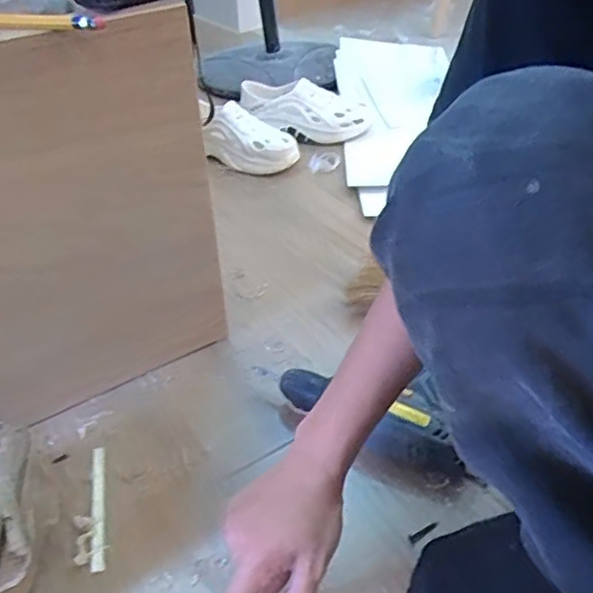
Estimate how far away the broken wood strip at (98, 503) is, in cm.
54.4
